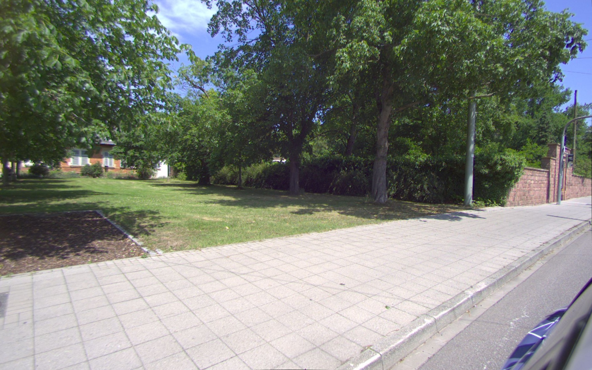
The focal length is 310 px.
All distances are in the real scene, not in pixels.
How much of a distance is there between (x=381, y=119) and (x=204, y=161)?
1310 centimetres

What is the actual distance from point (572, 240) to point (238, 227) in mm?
8517

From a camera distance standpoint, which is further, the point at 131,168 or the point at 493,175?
the point at 131,168

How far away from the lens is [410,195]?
16.2 metres

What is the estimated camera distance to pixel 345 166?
20.8 m

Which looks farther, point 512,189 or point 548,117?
point 548,117

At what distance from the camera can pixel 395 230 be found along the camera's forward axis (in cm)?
756

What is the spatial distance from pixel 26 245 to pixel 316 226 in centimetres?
561

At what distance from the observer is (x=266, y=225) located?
7579mm

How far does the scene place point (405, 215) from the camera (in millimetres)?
10236

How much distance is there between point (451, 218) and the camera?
32.5 feet

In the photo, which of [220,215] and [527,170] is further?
[527,170]

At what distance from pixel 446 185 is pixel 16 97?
1675cm

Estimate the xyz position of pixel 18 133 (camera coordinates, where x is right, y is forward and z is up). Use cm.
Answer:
(-641, 717, 110)

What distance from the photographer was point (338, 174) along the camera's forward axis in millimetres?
20071

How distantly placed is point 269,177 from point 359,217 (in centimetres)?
1633

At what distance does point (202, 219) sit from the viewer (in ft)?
25.8

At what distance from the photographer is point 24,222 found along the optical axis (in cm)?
725

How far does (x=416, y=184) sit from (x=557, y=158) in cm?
1206

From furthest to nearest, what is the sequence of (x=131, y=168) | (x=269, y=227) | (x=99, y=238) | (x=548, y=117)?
(x=548, y=117) → (x=131, y=168) → (x=269, y=227) → (x=99, y=238)

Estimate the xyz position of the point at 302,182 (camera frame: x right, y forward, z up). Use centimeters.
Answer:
(76, 2215, -6)

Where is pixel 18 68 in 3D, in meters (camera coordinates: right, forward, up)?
(-3.51, 3.93, 1.39)

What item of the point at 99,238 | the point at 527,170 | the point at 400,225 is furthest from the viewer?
the point at 527,170
